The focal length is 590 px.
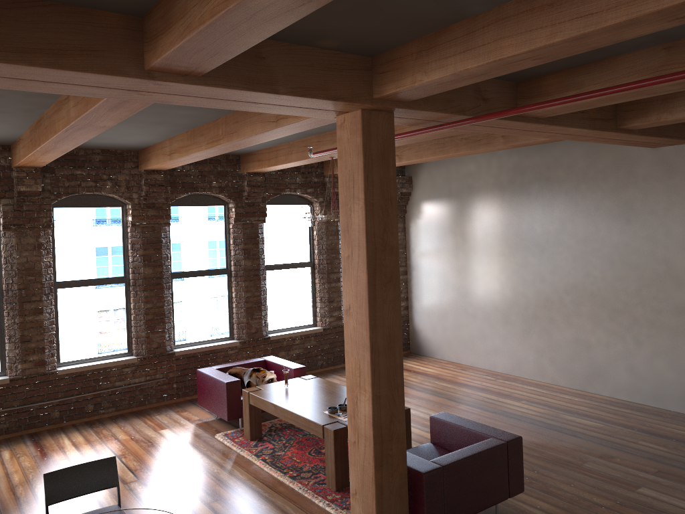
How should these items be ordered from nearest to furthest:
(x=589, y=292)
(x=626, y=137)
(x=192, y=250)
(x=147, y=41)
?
(x=147, y=41) < (x=626, y=137) < (x=589, y=292) < (x=192, y=250)

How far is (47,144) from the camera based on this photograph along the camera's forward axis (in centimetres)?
521

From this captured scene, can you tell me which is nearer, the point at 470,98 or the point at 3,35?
the point at 3,35

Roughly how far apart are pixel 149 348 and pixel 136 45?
571 centimetres

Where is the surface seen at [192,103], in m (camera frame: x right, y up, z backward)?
(-0.90, 0.76, -3.57)

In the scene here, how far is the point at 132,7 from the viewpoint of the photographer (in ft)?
9.28

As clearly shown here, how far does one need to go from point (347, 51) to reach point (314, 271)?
6.19 meters

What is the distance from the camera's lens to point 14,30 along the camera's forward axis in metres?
2.63

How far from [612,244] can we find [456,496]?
4.47 meters

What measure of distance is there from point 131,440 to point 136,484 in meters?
1.26

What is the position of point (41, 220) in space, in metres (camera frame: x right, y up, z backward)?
(-3.60, 0.11, -7.07)

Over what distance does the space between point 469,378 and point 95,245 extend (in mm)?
5524

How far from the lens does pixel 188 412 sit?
756 centimetres

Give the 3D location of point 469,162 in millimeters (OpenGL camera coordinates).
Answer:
(1998, 1044, -9292)

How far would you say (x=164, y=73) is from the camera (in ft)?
9.93

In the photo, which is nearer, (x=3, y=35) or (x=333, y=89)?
(x=3, y=35)

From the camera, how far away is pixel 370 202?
13.0ft

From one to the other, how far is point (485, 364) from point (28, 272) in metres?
6.51

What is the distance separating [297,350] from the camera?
919 centimetres

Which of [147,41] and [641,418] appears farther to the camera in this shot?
[641,418]

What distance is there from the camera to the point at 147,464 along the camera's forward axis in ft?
19.4

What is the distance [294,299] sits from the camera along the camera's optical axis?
937 centimetres

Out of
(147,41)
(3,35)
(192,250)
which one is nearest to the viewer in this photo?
(3,35)
